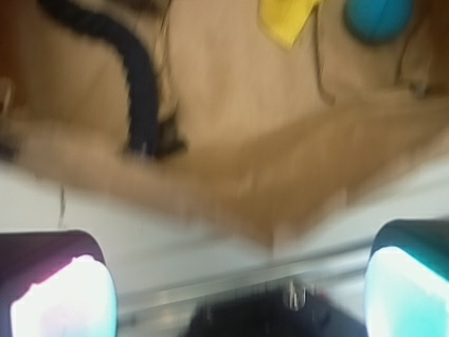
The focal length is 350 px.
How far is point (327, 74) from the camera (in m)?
0.242
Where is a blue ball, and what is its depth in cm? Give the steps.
Location: (379, 4)
Opposite edges: (345, 8), (412, 8)
Span in the image = 412 - 345 = 67 px
Actual span ~ 4.1 cm
Depth = focal length * actual span / span in the image = 350 * 4.1 / 67 = 21.4 cm
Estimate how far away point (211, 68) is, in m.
0.242
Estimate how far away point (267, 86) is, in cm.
24.4
